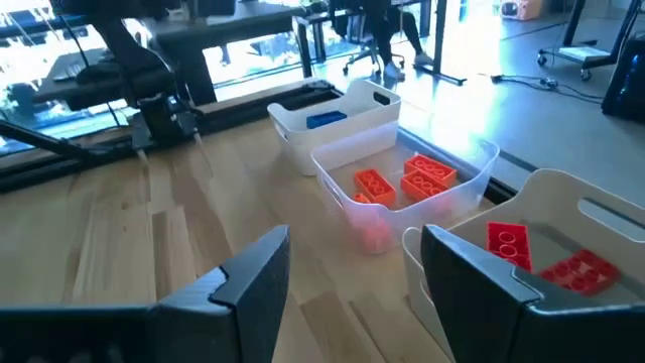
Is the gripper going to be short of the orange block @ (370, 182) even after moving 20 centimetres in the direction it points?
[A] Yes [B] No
A
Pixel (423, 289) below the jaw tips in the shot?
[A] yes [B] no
A
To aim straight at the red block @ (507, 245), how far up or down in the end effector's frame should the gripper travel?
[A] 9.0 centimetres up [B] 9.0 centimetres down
B
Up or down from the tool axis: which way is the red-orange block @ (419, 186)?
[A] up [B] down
B
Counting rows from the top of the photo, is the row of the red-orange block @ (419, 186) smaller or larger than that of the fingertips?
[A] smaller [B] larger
A
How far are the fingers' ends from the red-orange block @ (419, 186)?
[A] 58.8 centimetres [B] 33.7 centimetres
B
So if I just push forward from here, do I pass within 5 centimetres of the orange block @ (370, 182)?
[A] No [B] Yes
A
